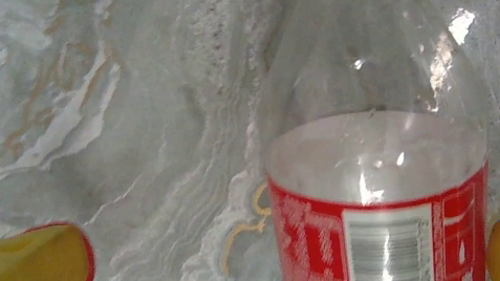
| the red-and-white label located at (383,271) side relative to gripper (left/right) | Right. |
| vertical error from the gripper axis to the bottle located at (367,130), wrist view | 2 centimeters up. |
| TCP lateral offset to the bottle located at (367,130) | 2 centimeters right. |
